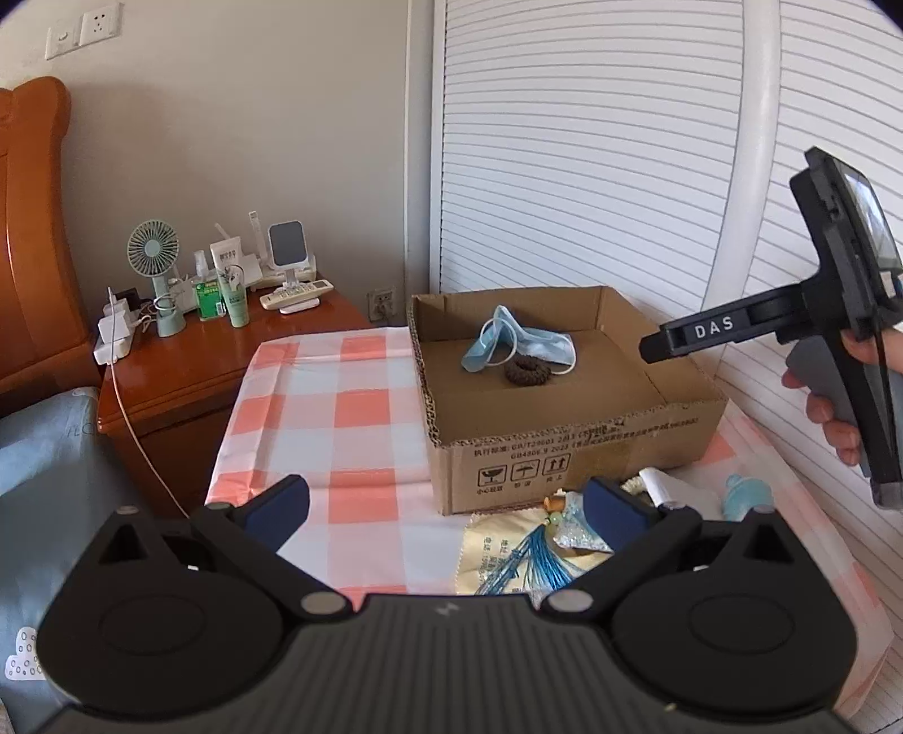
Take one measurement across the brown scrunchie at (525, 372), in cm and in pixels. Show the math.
True span: about 5.2 cm
Edges: (504, 367), (553, 376)
Span in pixels = sqrt((553 - 504)^2 + (376 - 367)^2) = 50 px
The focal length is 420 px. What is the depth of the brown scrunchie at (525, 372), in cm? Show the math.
Depth = focal length * true span / span in pixels = 420 * 5.2 / 50 = 43.7 cm
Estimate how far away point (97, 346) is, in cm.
55.6
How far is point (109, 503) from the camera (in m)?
0.43
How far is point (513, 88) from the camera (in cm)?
66.1
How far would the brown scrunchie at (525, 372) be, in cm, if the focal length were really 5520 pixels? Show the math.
Depth = focal length * true span / span in pixels = 5520 * 5.2 / 50 = 574.1 cm
